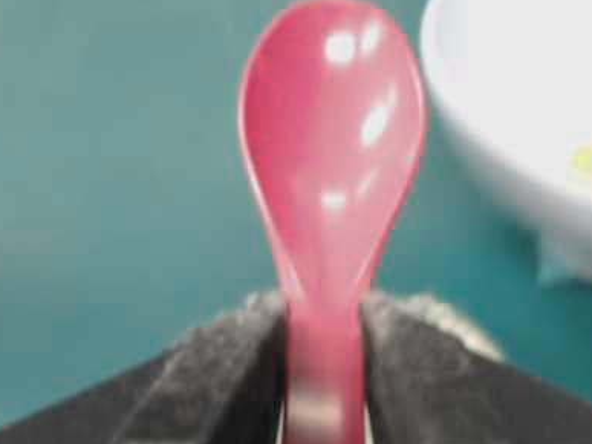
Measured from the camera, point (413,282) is 32.1cm away.
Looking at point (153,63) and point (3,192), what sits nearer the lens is point (3,192).
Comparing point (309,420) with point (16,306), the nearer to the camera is point (309,420).
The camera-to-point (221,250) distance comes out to 33.2cm.
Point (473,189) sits 35.6cm from the camera.
